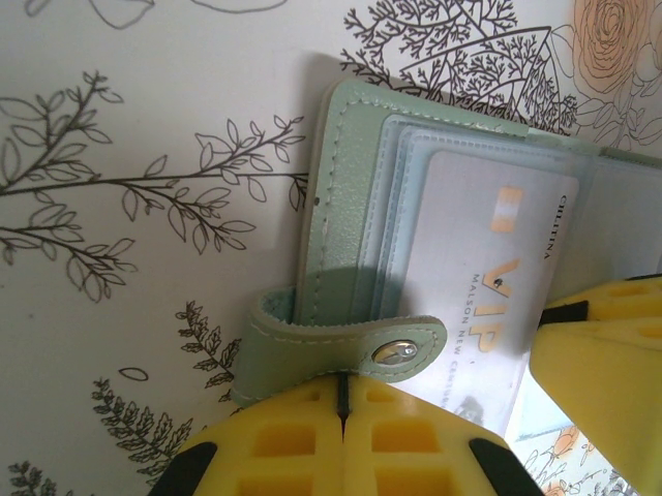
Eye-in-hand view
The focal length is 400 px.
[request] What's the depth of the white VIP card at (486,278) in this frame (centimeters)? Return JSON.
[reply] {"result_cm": 10.1}
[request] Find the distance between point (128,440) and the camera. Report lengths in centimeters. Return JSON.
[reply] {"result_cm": 7.6}
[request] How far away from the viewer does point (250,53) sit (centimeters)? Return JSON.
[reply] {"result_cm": 6.9}
